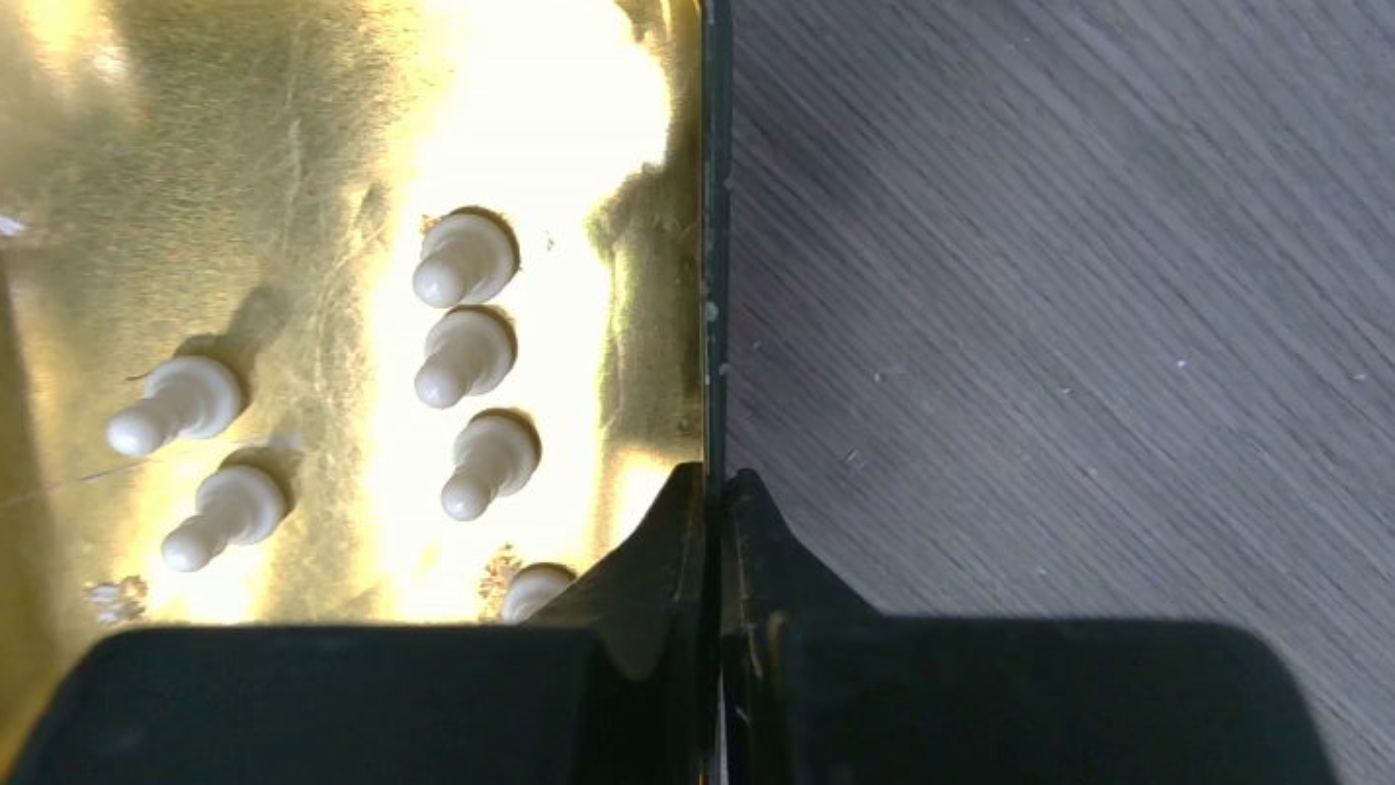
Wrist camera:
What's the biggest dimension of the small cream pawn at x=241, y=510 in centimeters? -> 2.5 centimeters
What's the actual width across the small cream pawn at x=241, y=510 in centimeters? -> 1.3 centimeters
